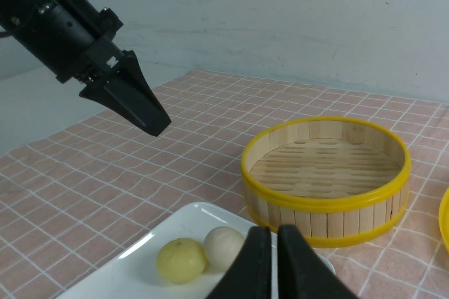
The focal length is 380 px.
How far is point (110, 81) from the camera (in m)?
0.313
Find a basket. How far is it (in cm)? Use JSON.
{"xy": [327, 163], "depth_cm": 55.5}
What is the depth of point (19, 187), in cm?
63.9
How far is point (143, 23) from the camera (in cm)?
120.7
